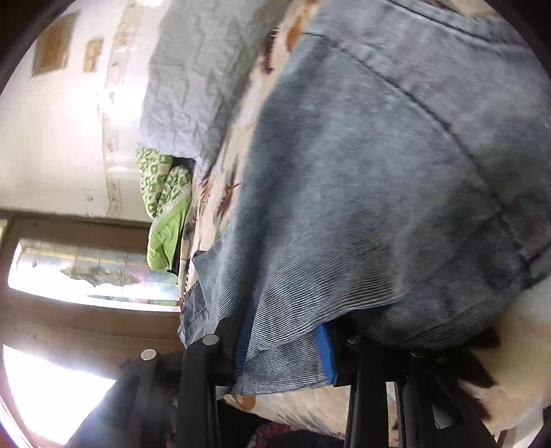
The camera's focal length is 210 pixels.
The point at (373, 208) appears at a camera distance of 8.8 centimetres.
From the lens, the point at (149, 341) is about 89.9 centimetres away.
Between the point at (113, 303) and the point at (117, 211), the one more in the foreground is the point at (113, 303).
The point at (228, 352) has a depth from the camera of 7.2 centimetres.
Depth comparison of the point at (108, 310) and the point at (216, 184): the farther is the point at (108, 310).
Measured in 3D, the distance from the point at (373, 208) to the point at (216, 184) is 41.1 centimetres.
